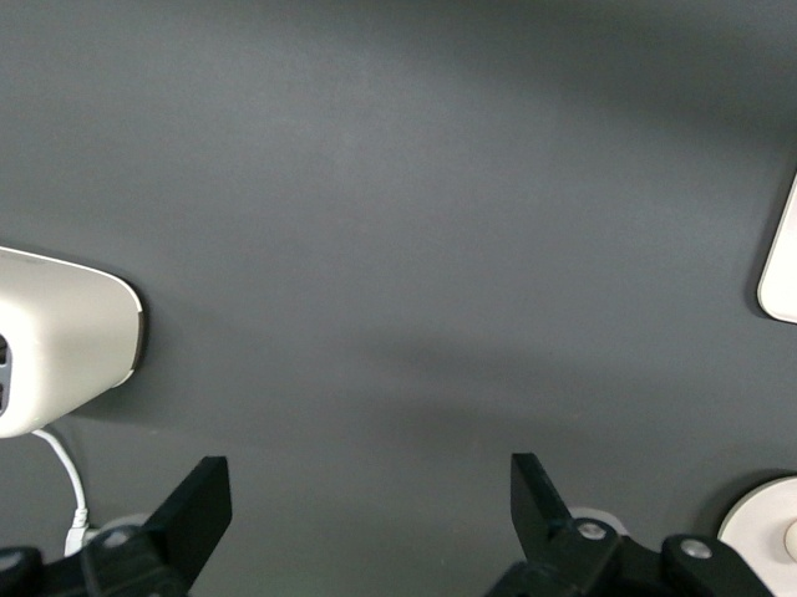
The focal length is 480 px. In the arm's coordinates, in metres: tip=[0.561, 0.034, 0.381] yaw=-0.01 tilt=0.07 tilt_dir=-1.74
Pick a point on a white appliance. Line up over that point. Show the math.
White appliance: pixel (61, 340)
Where the gripper would land: (397, 306)
Error right in the image ≈ -0.278 m
Error up in the image ≈ 0.001 m
Image right, in the arm's axes = (cos(yaw), sin(yaw)) = (cos(-0.01), sin(-0.01)) = (1.000, -0.010)
Image up, in the arm's axes = (-sin(yaw), cos(yaw)) = (0.010, 1.000)
Move = error right × image right + error up × image up = -0.278 × (1.000, -0.010) + 0.001 × (0.010, 1.000) = (-0.278, 0.004) m
Target = tip + move = (0.561, 0.034) + (-0.278, 0.004) = (0.283, 0.038) m
Length of the move = √((-0.278)² + 0.004²) = 0.278 m
Lined up to begin with (within 0.02 m)? 0.278 ≥ 0.02, so no
